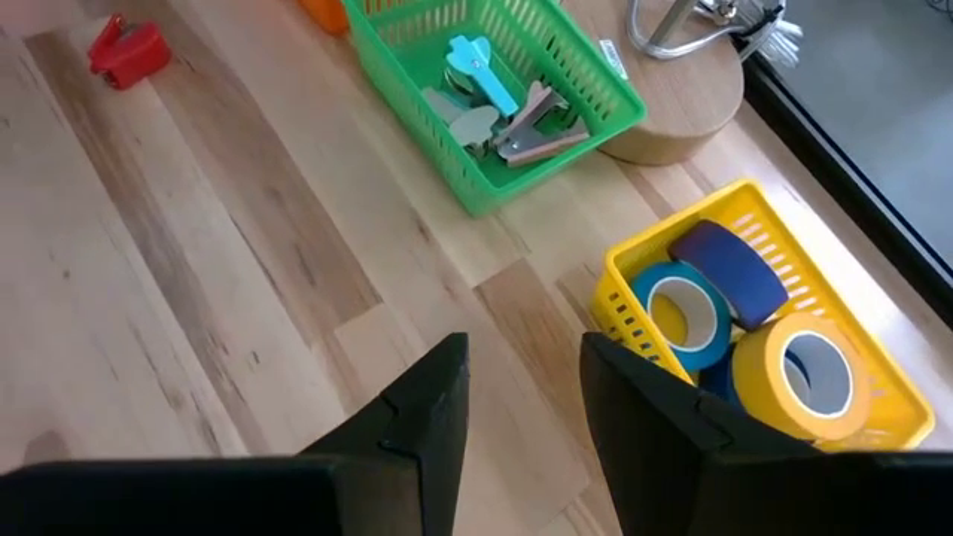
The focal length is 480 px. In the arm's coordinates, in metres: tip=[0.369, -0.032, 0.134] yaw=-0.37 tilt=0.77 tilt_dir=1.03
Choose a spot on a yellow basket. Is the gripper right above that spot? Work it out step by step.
Yellow basket: at (804, 265)
Where the gripper would land: (460, 416)
Error right in the picture ≈ 0.178 m
Error up in the picture ≈ 0.075 m
Picture right, in the arm's axes = (cos(yaw), sin(yaw)) = (cos(-0.37), sin(-0.37)) = (0.932, -0.362)
Picture up, in the arm's axes = (-sin(yaw), cos(yaw)) = (0.362, 0.932)
Move = error right * picture right + error up * picture up = 0.178 * (0.932, -0.362) + 0.075 * (0.362, 0.932) = (0.193, 0.005) m
Goal = tip + move = (0.369, -0.032) + (0.193, 0.005) = (0.562, -0.027) m
Length of the move = sqrt(0.193^2 + 0.005^2) = 0.193 m
Lined up (within 0.02 m)? 0.193 >= 0.02, so no
